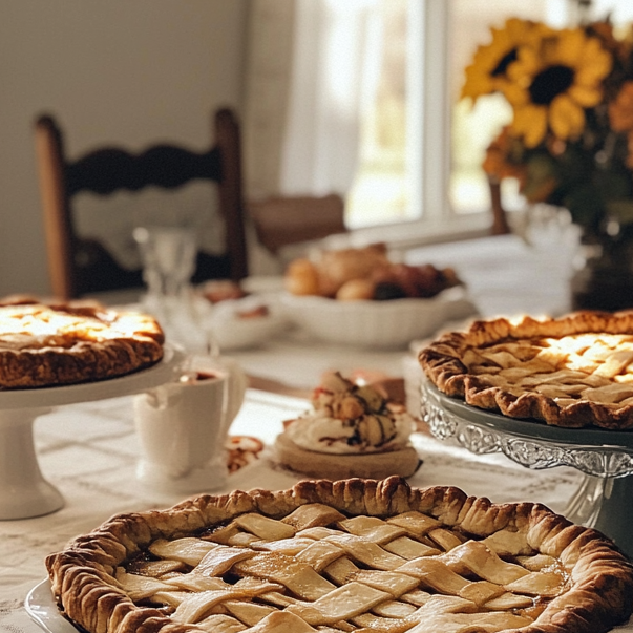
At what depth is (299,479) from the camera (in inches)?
50.6

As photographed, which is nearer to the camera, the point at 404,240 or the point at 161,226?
the point at 161,226

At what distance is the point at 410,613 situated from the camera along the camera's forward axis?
2.55ft

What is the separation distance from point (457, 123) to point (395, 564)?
4.15m

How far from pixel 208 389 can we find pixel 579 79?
81 cm

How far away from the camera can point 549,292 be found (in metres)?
2.41

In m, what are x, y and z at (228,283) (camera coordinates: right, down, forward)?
(-0.15, -0.06, 2.30)

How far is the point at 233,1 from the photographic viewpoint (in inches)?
151

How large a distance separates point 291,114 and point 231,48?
0.83 feet

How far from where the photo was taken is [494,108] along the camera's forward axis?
5134mm

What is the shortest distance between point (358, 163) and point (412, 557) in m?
3.31

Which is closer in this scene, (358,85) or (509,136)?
(509,136)

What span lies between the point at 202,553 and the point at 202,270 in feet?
6.01

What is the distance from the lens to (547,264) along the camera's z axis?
9.12ft

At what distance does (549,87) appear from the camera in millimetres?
1802

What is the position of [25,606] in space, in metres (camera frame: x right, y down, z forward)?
(-0.17, 0.17, 0.75)

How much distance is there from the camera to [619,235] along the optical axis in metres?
1.82

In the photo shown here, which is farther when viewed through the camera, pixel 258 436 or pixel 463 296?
pixel 463 296

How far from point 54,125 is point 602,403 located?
64.0 inches

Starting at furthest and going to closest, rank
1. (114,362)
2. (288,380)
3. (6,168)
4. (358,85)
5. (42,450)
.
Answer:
(358,85)
(6,168)
(288,380)
(42,450)
(114,362)

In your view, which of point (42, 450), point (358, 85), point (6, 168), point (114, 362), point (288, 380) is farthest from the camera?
point (358, 85)

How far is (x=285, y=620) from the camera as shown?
0.74 metres

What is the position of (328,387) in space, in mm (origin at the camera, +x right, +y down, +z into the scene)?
(11, 70, 1301)
